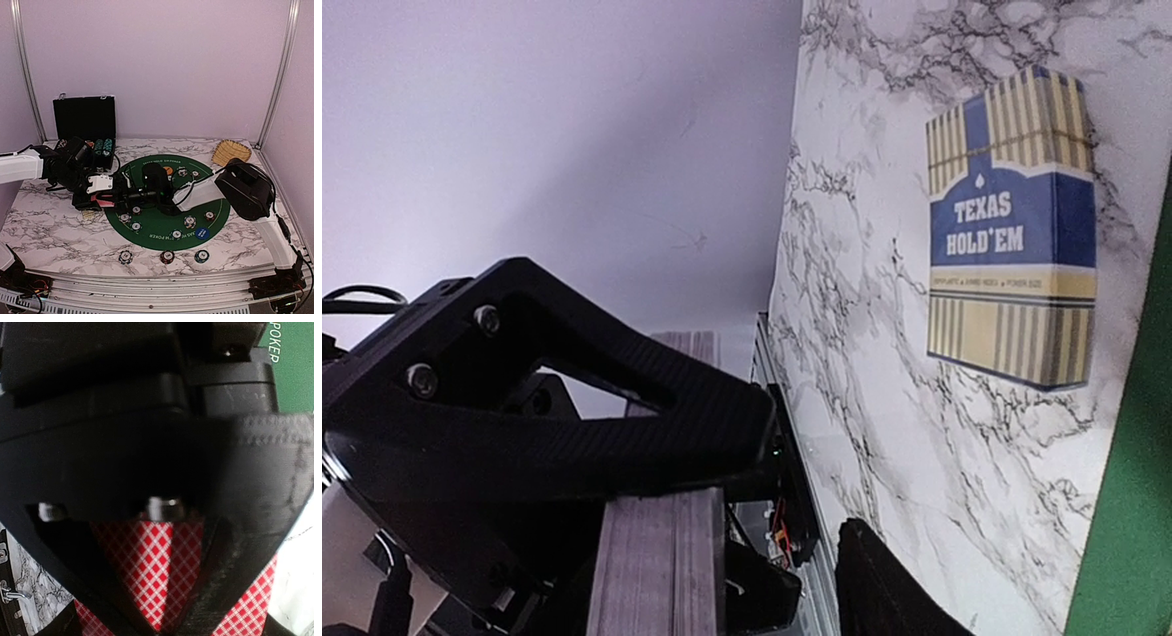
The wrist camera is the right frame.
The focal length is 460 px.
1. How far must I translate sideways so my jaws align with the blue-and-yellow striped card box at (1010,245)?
Approximately 7.8 centimetres right.
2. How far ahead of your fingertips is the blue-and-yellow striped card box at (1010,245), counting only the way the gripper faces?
Roughly 5.0 centimetres ahead of the tips.
